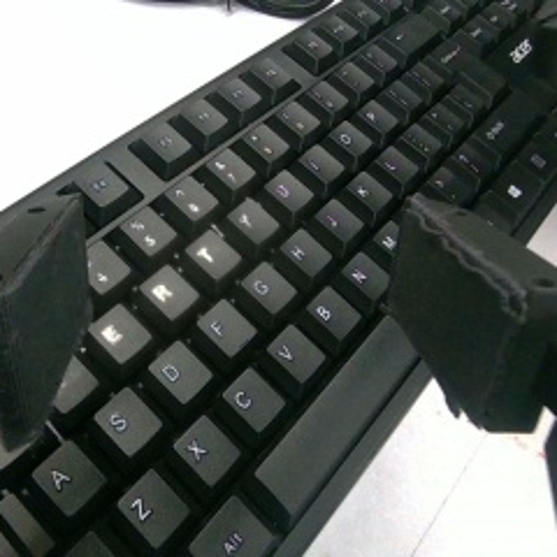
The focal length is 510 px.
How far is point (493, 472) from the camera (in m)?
0.158
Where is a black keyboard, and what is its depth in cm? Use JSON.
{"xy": [244, 379], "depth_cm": 13.8}
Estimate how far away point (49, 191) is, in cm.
15.6
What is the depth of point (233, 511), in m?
0.124
